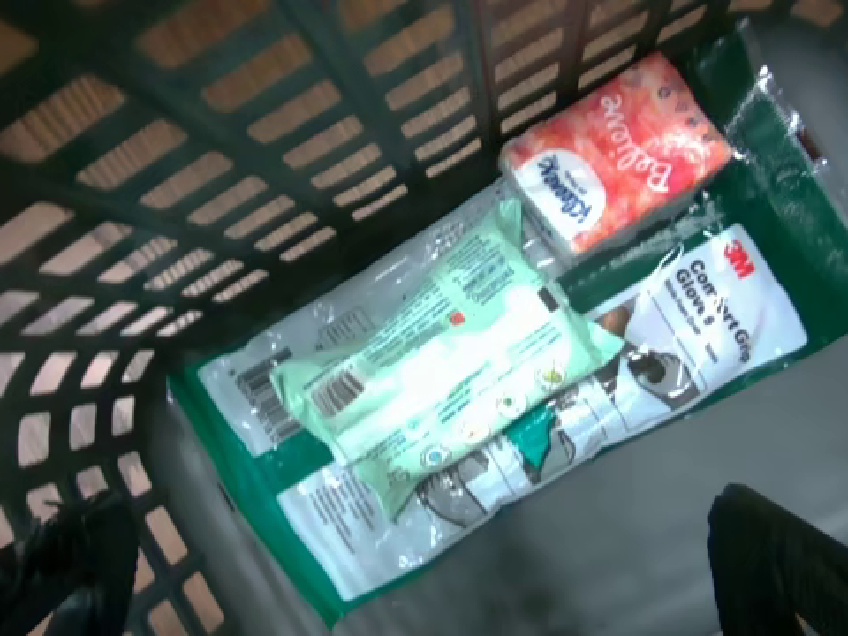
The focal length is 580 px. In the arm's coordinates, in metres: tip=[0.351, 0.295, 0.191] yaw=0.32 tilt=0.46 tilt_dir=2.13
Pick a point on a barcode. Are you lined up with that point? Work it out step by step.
Barcode: pixel (341, 387)
Going straight down, the gripper lands at: (473, 399)
Offset right in the picture ~ -0.055 m
Offset up in the picture ~ 0.003 m
Picture right, in the arm's axes = (cos(yaw), sin(yaw)) = (cos(0.32), sin(0.32)) = (0.949, 0.315)
Picture up, in the arm's axes = (-sin(yaw), cos(yaw)) = (-0.315, 0.949)
Move = offset right * picture right + offset up * picture up = -0.055 * (0.949, 0.315) + 0.003 * (-0.315, 0.949) = (-0.053, -0.014) m
New position = tip + move = (0.351, 0.295) + (-0.053, -0.014) = (0.298, 0.281) m
Distance to move = sqrt((-0.053)**2 + (-0.014)**2) = 0.055 m
Lined up (within 0.02 m)? 0.055 >= 0.02, so no
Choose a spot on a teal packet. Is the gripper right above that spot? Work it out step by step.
Teal packet: pixel (405, 396)
Going straight down, the gripper lands at: (473, 399)
Offset right in the picture ~ -0.028 m
Offset up in the picture ~ 0.000 m
Picture right, in the arm's axes = (cos(yaw), sin(yaw)) = (cos(0.32), sin(0.32)) = (0.949, 0.315)
Picture up, in the arm's axes = (-sin(yaw), cos(yaw)) = (-0.315, 0.949)
Move = offset right * picture right + offset up * picture up = -0.028 * (0.949, 0.315) + 0.000 * (-0.315, 0.949) = (-0.027, -0.009) m
New position = tip + move = (0.351, 0.295) + (-0.027, -0.009) = (0.324, 0.286) m
Distance to move = sqrt((-0.027)**2 + (-0.009)**2) = 0.028 m
Lined up (within 0.02 m)? 0.028 >= 0.02, so no
